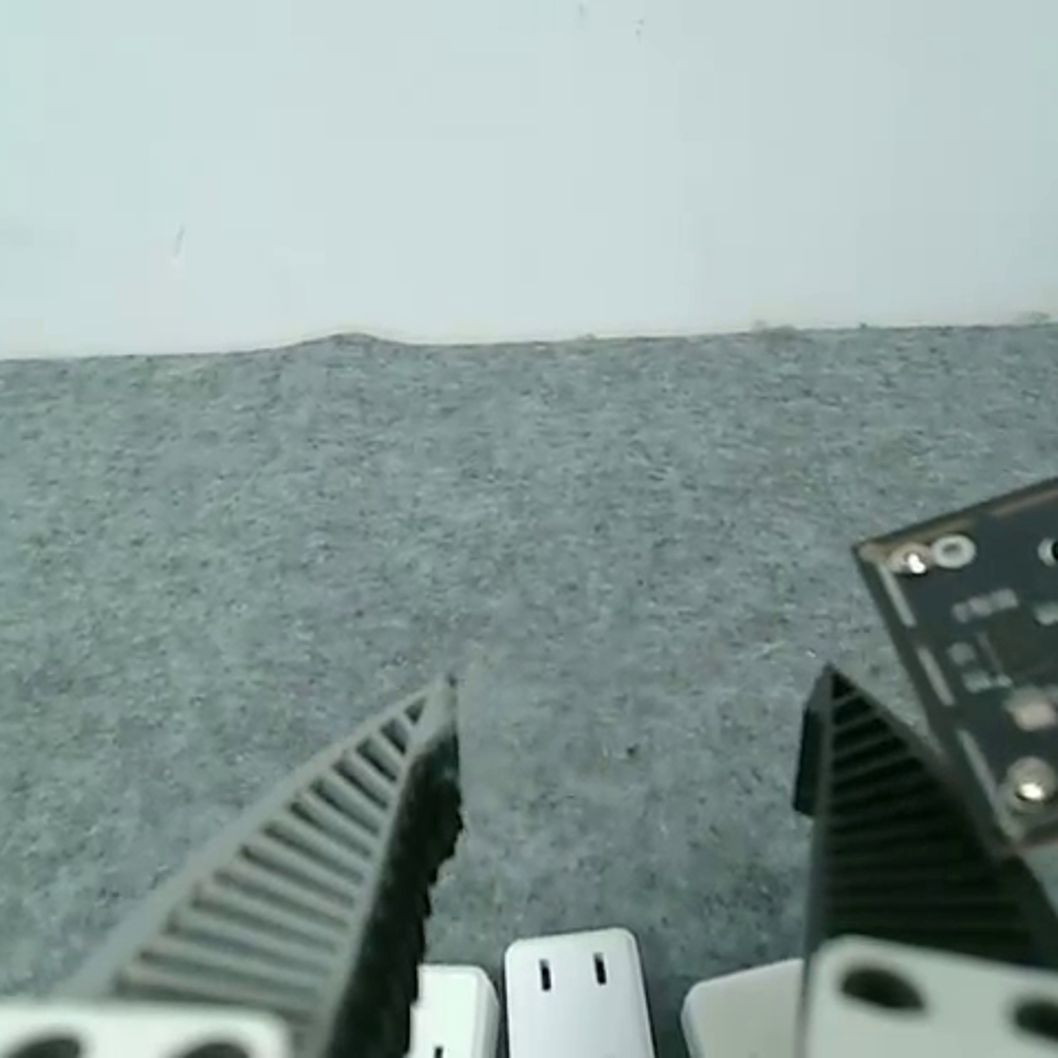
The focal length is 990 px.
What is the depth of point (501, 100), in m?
0.367
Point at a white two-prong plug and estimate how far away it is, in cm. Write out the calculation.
Location: (576, 990)
Endpoints: (508, 1001), (644, 992)
Apparent size = √((644 − 508)² + (1001 − 992)²) = 136 px
Actual size ≈ 2.9 cm
Distance = focal length × actual size / apparent size = 990 × 2.9 / 136 = 21.1 cm
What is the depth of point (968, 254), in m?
0.421
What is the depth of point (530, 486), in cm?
36.7
